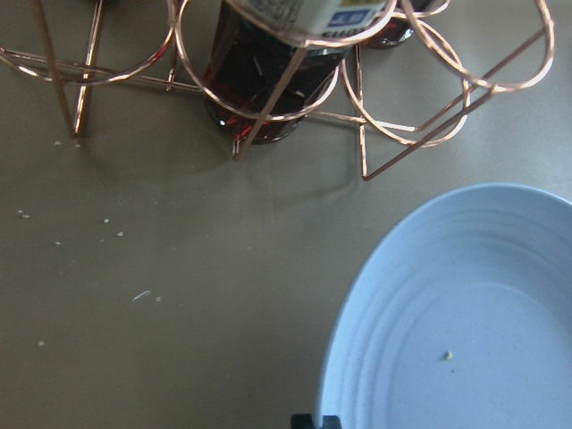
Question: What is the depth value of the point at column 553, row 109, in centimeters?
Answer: 37.3 centimeters.

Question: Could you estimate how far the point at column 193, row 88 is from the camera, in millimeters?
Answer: 255 millimeters.

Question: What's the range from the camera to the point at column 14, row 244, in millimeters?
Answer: 206 millimeters.

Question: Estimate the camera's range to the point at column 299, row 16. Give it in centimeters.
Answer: 14.6 centimeters.

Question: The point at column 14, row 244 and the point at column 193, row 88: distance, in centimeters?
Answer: 13.1 centimeters.

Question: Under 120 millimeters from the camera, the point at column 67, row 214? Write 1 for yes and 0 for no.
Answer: 0

